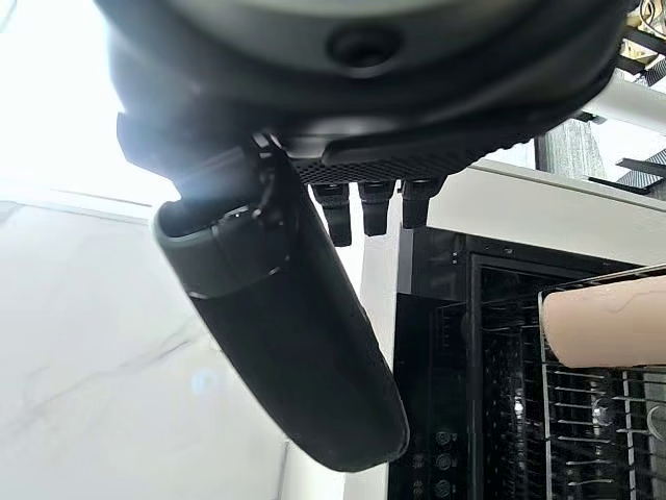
Which of point (396,408) or point (232,168) is the shorter distance from the camera?
(a) point (396,408)
(b) point (232,168)
b
Please verify whether the lens is less than 20 centimetres from point (367,366).
(a) No
(b) Yes
b
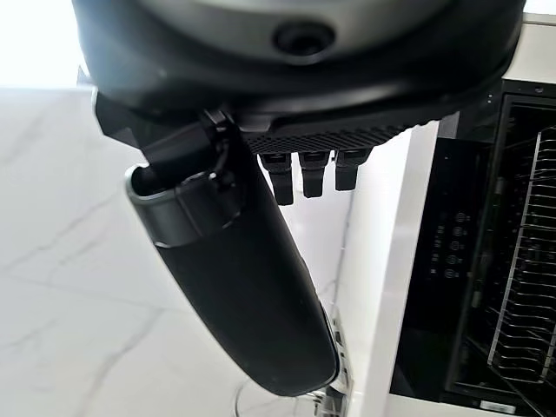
Which of point (147,174) or point (347,374) is the shorter distance from the camera?
(a) point (347,374)
(b) point (147,174)
b
Please verify whether the lens is less than 10 centimetres from point (314,298).
(a) Yes
(b) No
a
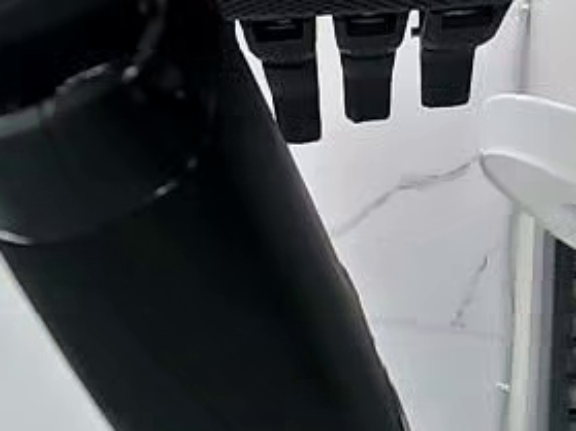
Which of point (236,291) or point (407,370) is the shorter distance from the camera?
(a) point (407,370)
(b) point (236,291)
b
Please verify whether the lens is less than 40 centimetres from point (58,427).
(a) Yes
(b) No
b
